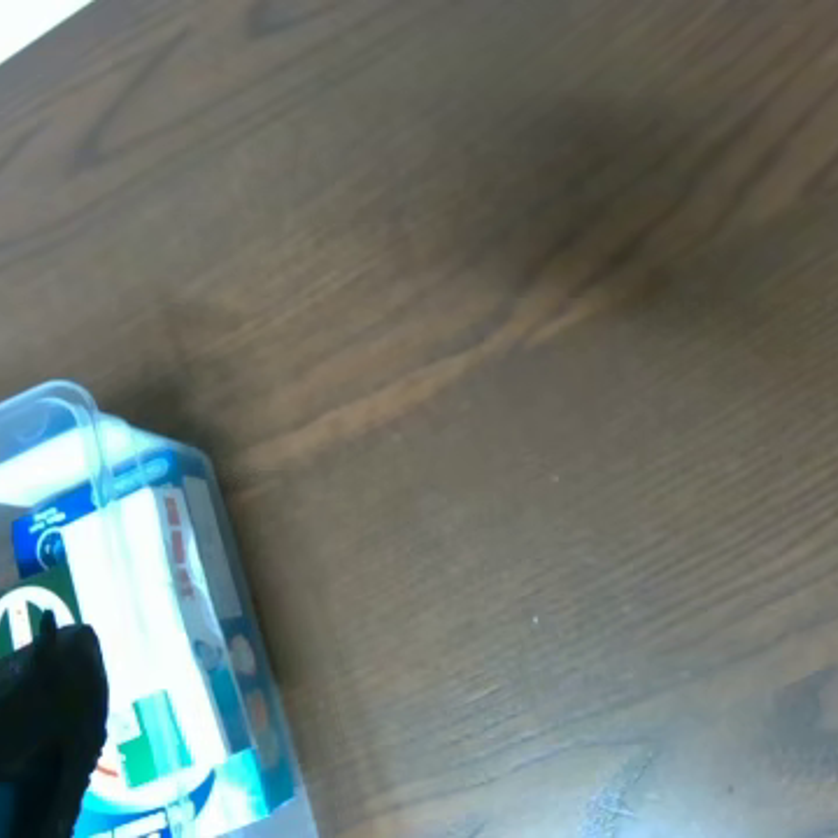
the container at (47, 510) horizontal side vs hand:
left
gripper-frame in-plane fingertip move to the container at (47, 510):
left 20.8 cm; down 12.0 cm
